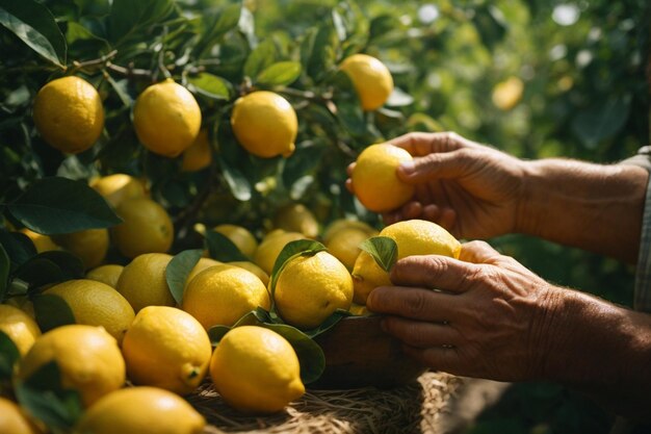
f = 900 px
the green leaf at column 61, row 207 breadth (meters):
0.047
depth at the lemon at column 407, row 247 (meters):
0.794
true length of the lemon at column 407, row 247 (meters):
0.093
the green leaf at column 61, row 207 end-to-end length (meters):
0.099
